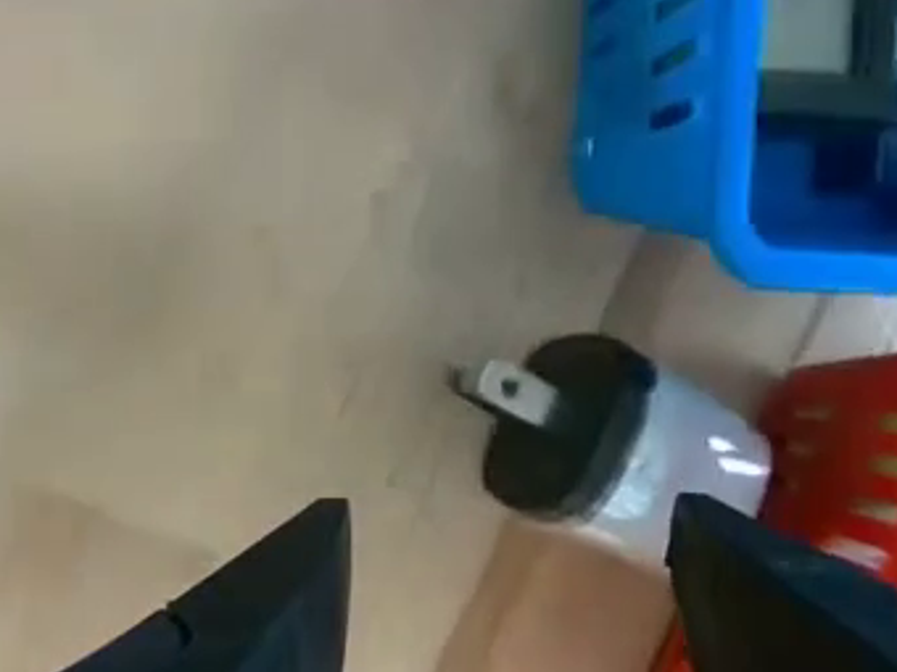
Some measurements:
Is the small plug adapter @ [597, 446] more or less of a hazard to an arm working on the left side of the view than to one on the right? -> less
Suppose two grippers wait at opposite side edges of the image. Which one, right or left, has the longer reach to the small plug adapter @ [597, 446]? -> left
